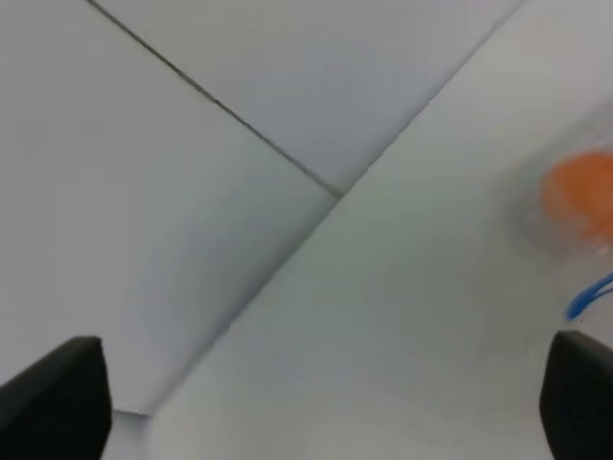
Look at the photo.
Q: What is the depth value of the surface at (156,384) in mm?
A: About 739 mm from the camera.
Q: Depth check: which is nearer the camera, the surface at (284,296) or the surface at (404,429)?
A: Pretty sure it's the surface at (404,429).
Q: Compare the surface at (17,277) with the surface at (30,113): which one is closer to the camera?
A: Looks like the surface at (30,113).
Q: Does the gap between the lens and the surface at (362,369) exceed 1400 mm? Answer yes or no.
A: no
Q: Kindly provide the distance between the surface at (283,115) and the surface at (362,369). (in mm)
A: Close to 272 mm.
